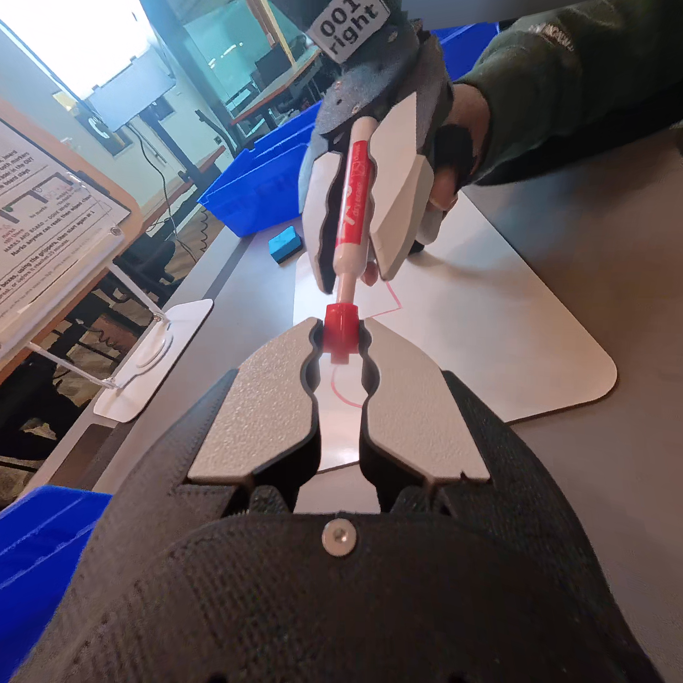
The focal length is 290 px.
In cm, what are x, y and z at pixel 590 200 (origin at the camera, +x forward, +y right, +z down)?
(23.7, 20.6, -11.7)

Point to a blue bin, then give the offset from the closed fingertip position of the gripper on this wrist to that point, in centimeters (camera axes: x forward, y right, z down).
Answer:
(255, 199), offset (38.1, -15.8, -25.1)

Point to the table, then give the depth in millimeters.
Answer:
(591,240), 216 millimeters

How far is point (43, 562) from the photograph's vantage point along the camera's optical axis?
23.0cm

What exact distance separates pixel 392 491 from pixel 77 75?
903 millimetres

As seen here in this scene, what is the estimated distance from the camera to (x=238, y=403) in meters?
0.081

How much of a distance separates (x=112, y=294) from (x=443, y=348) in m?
2.914

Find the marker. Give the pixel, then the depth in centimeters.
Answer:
[349,218], 14.7 centimeters

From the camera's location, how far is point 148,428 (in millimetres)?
363

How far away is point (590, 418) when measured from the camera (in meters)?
0.155

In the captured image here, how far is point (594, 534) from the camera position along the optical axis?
0.130 meters

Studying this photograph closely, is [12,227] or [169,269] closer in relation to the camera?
[12,227]

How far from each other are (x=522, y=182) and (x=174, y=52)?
664.1 centimetres

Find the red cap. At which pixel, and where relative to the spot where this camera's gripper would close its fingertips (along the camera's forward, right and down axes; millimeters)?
(340,332), offset (-13, 0, 5)

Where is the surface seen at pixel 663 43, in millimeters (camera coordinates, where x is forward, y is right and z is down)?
(207, 232, -215)

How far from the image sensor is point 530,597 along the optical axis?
4.3 cm

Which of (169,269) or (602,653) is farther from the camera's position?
(169,269)

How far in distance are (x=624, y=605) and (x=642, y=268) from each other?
0.188m

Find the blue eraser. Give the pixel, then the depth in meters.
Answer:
(284,244), 0.444 meters

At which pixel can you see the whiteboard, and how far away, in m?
(480,332), 0.215 m

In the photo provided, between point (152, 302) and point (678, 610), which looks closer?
point (678, 610)

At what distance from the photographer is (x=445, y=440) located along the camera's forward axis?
0.072 m

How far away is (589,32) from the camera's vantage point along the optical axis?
0.643 ft
